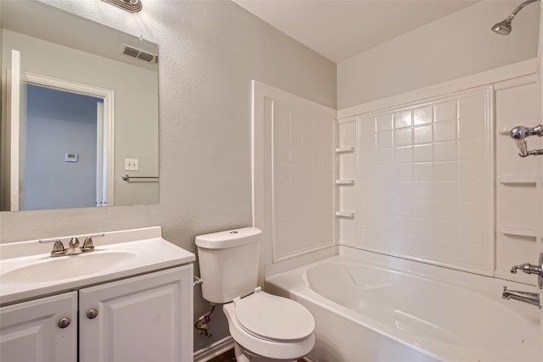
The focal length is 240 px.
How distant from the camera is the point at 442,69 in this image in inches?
73.5

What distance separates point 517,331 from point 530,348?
262 millimetres

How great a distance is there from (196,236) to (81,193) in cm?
63

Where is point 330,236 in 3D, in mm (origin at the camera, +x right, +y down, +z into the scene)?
(585, 556, 2414)

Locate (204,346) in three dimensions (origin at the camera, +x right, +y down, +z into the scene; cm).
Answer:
(-43, 107, 157)

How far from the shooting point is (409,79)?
2.04 meters

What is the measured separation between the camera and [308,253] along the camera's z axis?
2.19 m

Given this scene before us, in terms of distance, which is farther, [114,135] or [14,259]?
[114,135]

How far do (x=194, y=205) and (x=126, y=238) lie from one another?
412 mm

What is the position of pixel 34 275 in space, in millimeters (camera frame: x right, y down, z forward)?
(-926, 368, 950)

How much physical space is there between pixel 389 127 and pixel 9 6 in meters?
2.43

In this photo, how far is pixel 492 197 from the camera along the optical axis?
1.62 m

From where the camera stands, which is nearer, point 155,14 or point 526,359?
point 526,359

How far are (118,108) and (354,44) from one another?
1994 millimetres

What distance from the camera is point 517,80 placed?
153 cm

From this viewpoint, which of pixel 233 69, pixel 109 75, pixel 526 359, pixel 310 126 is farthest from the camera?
pixel 310 126

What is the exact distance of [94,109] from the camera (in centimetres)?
124

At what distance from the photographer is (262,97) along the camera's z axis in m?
1.87

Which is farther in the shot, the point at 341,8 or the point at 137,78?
the point at 341,8

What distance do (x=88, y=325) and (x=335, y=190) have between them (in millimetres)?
2132

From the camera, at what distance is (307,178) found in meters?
2.21

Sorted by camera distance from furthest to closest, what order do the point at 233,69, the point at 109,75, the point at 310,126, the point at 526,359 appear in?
1. the point at 310,126
2. the point at 233,69
3. the point at 109,75
4. the point at 526,359

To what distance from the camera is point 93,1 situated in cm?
122
